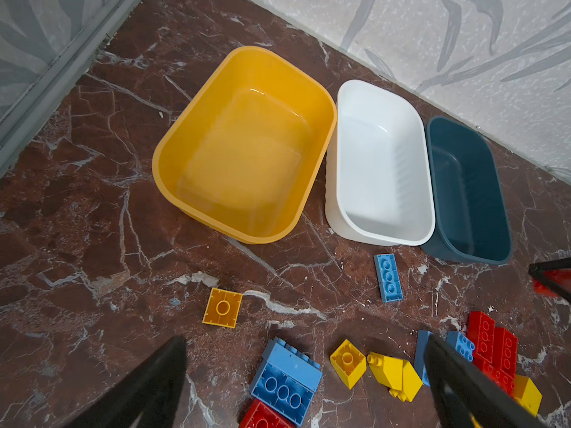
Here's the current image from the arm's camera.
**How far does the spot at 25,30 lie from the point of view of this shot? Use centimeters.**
~32.5 cm

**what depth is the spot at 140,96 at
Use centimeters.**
~33.8 cm

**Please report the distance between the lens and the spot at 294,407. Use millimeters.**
~259 mm

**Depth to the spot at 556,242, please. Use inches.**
~20.3 in

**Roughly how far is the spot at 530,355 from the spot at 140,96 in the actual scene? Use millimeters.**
~747 mm

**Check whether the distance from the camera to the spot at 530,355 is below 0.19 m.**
no

